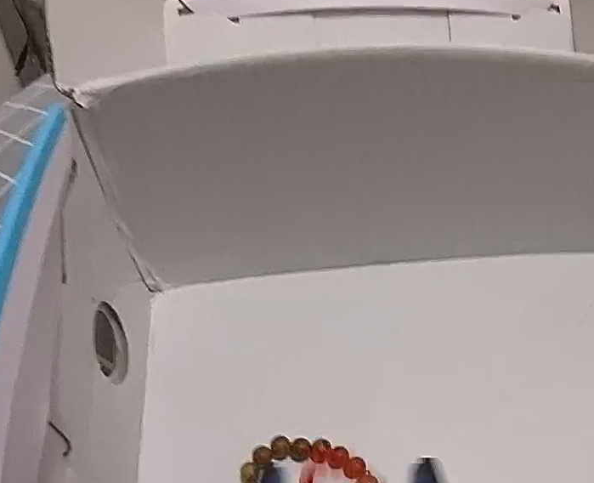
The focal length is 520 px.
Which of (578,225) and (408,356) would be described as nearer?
(408,356)

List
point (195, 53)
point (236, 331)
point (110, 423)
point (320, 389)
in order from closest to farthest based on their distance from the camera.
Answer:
point (110, 423) < point (320, 389) < point (236, 331) < point (195, 53)

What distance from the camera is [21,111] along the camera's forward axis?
43.6 centimetres

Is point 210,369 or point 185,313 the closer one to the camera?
point 210,369

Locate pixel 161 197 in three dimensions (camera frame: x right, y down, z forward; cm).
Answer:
(-5.8, -2.0, 22.2)

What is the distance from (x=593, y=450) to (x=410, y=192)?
5.55 inches

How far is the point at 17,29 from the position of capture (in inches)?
28.04

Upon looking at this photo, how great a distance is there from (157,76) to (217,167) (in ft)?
0.160

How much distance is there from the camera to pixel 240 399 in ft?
0.720

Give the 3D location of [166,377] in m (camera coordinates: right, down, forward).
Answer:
(-0.061, 0.060, 0.230)

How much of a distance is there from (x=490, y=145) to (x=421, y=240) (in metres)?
0.062

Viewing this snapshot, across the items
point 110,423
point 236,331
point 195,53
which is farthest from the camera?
point 195,53

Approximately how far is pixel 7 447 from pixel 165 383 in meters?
0.120

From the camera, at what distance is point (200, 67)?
0.182 meters

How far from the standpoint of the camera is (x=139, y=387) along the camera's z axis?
0.220 m

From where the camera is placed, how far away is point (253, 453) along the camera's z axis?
0.651 ft

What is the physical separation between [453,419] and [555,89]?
0.482 feet

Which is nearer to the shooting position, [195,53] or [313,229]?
[313,229]

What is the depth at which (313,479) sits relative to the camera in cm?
19.0

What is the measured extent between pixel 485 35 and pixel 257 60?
29.6 cm

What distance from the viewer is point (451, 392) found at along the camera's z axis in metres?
0.213

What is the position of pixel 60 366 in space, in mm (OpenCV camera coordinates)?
(-77, 36, 153)

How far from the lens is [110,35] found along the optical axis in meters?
0.244
